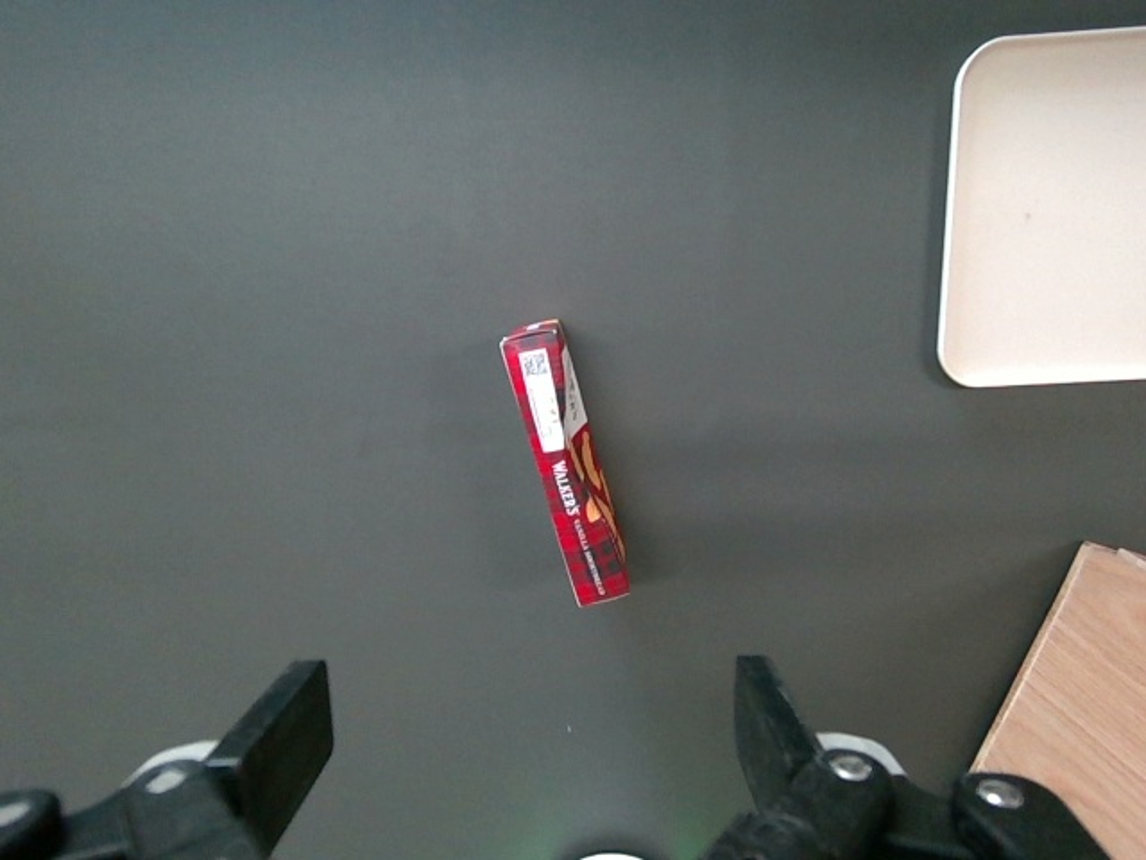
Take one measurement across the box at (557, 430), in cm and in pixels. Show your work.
True span ~ 21.2 cm
Opposite edges: (527, 327), (608, 598)
Span in pixels = sqrt((608 - 527)**2 + (598 - 327)**2) = 283 px
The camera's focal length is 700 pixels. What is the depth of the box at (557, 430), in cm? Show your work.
Depth = focal length * true span / span in pixels = 700 * 21.2 / 283 = 52.4 cm
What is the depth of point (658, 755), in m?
0.680
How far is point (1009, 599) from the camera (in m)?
0.630
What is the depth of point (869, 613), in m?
0.638
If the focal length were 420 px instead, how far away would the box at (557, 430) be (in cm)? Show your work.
Depth = focal length * true span / span in pixels = 420 * 21.2 / 283 = 31.5 cm
